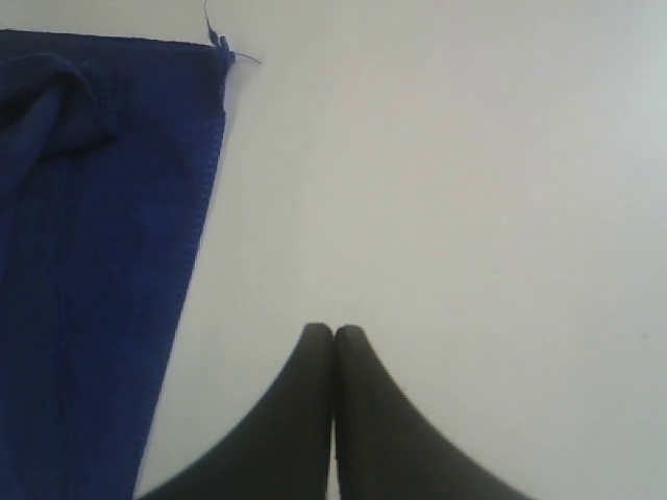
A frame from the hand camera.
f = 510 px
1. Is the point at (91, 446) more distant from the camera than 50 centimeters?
no
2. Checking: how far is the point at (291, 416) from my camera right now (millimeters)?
78 millimeters
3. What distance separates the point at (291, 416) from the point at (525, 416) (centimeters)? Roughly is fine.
18 centimeters
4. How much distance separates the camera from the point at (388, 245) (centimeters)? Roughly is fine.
26 centimeters
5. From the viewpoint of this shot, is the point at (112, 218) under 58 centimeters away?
yes
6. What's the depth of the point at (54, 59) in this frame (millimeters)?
301 millimeters
